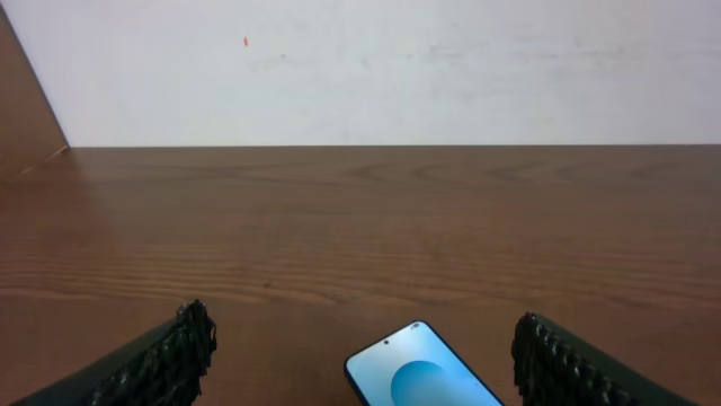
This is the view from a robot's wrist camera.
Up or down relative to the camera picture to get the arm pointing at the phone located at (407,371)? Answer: Down.
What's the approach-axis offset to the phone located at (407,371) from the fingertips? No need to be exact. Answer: 11 cm.
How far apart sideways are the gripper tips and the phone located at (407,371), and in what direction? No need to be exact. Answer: Right by 3 cm.
